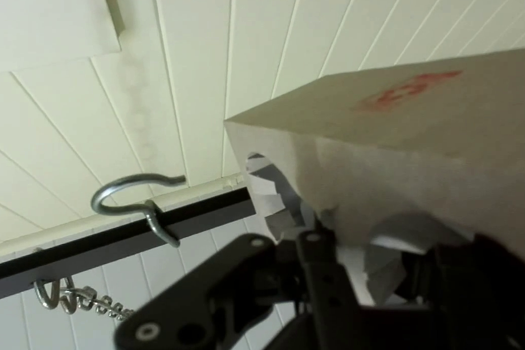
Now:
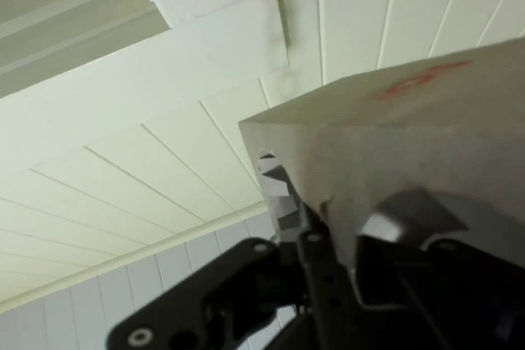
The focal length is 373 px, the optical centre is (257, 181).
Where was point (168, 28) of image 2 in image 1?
out of view
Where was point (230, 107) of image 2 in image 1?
[57, 88]
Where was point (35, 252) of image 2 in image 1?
out of view
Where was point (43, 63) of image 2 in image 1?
out of view
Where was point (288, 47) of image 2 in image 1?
[120, 30]
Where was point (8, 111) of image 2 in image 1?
out of view
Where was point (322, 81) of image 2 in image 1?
[169, 74]
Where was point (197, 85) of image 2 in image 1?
[1, 48]
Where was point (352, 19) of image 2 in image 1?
[194, 15]
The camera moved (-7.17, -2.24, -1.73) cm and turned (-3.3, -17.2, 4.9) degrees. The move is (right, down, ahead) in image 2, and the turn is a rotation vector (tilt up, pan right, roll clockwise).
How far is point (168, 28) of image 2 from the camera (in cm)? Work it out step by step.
In image 1: out of view, so can't triangulate
Depth by eye: about 34.1 cm
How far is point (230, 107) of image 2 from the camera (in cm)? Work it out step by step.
In image 1: (57, 88)
Lens distortion: small
Without the rotation = (57, 88) rotated by (3.3, 17.2, -4.9) degrees = (176, 87)
Parallax in x = 176 - 230 = -54 px
Pixels from centre = 176 - 257 = -81 px
Depth = (focal length * move right - pixels from centre * move ahead) / parallax = (373 * (-7.17) - (-81) * (-1.73)) / (-54) = (-2674.41 - 140.13) / (-54) = -2814.54 / (-54) = 52.1 cm
